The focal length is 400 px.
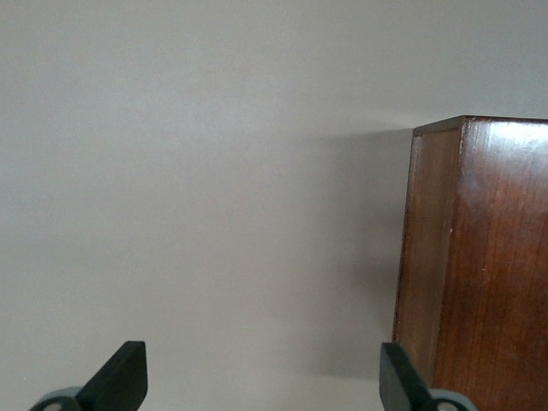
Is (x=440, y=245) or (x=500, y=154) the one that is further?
(x=440, y=245)

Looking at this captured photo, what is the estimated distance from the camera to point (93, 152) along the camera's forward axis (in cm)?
64.5

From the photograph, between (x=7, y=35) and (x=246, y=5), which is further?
(x=7, y=35)

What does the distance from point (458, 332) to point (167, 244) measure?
1.460ft

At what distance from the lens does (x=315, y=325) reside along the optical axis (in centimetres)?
63.9

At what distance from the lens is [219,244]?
2.100 feet

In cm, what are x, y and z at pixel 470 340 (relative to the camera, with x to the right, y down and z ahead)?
(20.4, 14.1, 40.2)

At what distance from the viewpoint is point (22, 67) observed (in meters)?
0.64

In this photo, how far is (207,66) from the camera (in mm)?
607

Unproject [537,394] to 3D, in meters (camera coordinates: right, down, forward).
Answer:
(0.277, 0.198, 0.402)

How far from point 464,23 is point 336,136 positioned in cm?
23.9

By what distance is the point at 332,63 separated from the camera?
23.08 inches

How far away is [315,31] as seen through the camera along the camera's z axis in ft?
1.91

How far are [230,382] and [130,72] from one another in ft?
1.73

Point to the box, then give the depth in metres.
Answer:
(511,270), 0.389 metres

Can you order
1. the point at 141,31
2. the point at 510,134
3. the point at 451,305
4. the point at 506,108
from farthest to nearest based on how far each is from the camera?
the point at 141,31 → the point at 506,108 → the point at 451,305 → the point at 510,134

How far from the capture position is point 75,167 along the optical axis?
651 millimetres

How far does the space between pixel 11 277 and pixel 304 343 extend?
1.671ft
